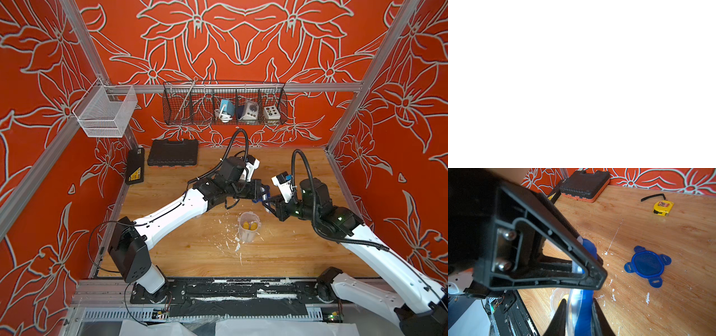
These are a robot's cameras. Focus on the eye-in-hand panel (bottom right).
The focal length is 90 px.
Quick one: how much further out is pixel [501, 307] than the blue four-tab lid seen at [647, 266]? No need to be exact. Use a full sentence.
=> The difference in camera distance, pixel [501, 307] minus the blue four-tab lid seen at [647, 266], is 102 millimetres.
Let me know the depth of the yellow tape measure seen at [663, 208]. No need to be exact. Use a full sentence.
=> The camera sees the yellow tape measure seen at [663, 208] at a depth of 350 millimetres.
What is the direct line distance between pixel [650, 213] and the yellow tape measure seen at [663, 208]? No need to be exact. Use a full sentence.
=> The segment joining pixel [650, 213] and the yellow tape measure seen at [663, 208] has a length of 40 millimetres.
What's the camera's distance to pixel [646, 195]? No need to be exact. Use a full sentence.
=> Pixel [646, 195] appears at a camera distance of 429 millimetres.
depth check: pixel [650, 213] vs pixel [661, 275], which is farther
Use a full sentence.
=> Comparing pixel [661, 275] and pixel [650, 213], the more distant object is pixel [650, 213].
